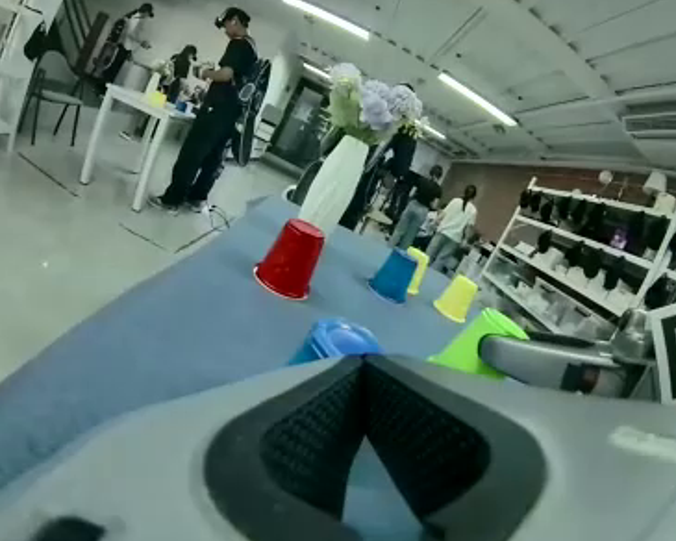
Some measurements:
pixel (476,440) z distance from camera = 0.07 meters
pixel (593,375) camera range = 0.14 meters
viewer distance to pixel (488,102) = 2.77 meters
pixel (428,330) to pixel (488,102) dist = 3.61 meters
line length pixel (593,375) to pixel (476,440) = 0.15 meters
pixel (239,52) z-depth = 1.60 meters
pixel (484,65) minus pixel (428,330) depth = 2.16 meters
